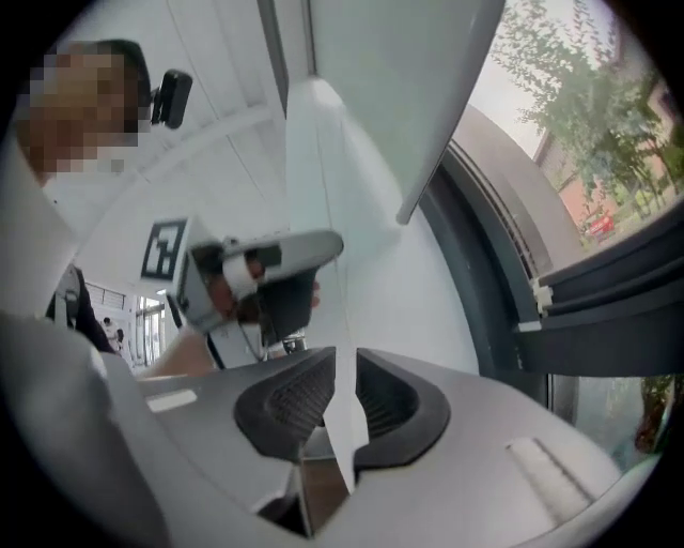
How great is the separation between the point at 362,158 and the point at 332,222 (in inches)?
7.15

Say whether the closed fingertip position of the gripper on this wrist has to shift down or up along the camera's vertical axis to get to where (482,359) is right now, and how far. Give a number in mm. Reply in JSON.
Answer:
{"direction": "down", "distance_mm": 71}

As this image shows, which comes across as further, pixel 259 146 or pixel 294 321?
pixel 259 146

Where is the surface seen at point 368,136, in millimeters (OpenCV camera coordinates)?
(62, -346, 339)

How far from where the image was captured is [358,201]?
267mm

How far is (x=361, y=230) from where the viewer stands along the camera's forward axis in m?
0.248

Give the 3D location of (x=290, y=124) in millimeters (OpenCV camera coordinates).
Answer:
(-161, -439, 368)

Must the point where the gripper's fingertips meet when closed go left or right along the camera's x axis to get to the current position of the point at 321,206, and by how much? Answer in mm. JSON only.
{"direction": "left", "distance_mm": 33}

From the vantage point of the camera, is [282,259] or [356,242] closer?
[282,259]

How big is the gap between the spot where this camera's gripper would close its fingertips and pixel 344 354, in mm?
102

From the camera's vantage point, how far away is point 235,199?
174.4 centimetres

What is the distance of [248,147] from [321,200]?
5.601 ft

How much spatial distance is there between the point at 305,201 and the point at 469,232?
0.895 ft

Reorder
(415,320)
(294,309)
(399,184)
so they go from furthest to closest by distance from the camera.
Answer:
(399,184), (415,320), (294,309)

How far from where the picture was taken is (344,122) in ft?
1.192

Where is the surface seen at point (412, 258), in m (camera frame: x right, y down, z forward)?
(0.102, -0.020, 0.231)

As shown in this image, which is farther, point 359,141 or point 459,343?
point 359,141

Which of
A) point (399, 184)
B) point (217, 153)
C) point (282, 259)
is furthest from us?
point (217, 153)

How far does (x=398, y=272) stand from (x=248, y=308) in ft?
0.628

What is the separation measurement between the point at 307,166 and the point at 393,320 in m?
0.334

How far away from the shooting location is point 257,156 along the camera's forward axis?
1338mm

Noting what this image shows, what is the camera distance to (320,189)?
0.907 ft

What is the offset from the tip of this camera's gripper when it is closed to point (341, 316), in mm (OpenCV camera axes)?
(3, 6, 102)

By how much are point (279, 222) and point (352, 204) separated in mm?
2455

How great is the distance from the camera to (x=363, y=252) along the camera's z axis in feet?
0.774

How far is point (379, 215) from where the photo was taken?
25.7cm

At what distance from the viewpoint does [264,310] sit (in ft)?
0.459
